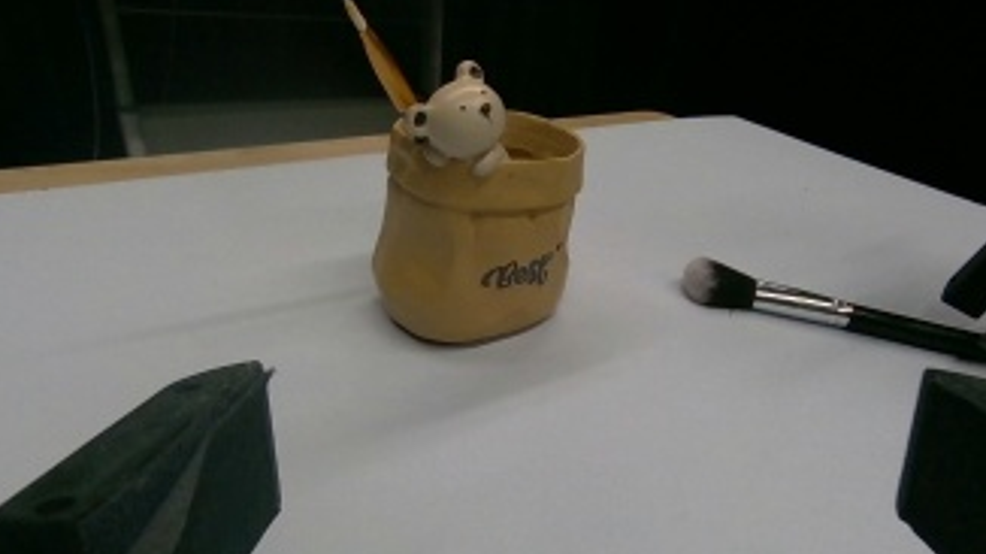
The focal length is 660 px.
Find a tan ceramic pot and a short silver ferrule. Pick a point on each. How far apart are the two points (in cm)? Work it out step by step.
Tan ceramic pot: pixel (473, 237), depth ≈ 24.3 cm
Short silver ferrule: pixel (784, 301), depth ≈ 31.8 cm
Difference in the image plane ≈ 14.6 cm
Depth difference = 31.8 - 24.3 = 7.5 cm
Total distance = √(difference in the image plane² + depth difference²) = √(14.6² + 7.5²) = 16.4 cm
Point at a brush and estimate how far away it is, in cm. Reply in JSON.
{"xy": [718, 286], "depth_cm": 31.8}
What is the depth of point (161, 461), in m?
0.065
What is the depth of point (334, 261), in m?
0.322
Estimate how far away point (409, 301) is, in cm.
26.1
